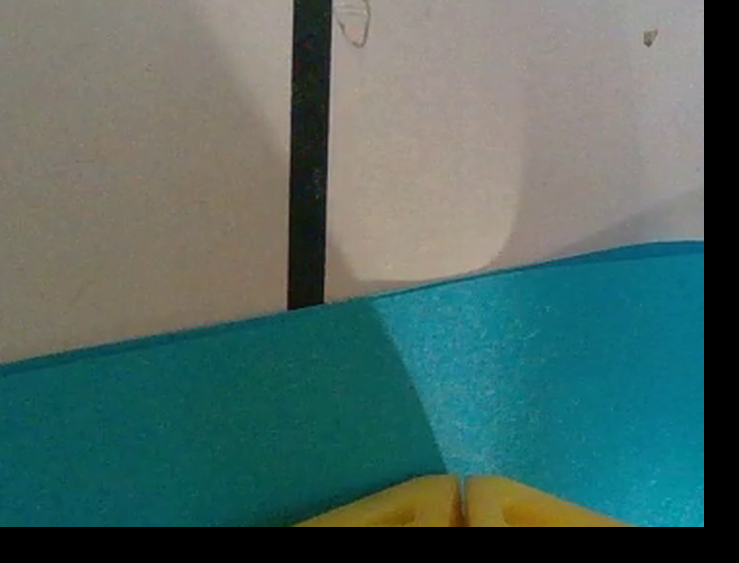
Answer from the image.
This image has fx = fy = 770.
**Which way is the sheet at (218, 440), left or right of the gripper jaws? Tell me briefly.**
The lateral correction needed for the sheet at (218, 440) is to the left.

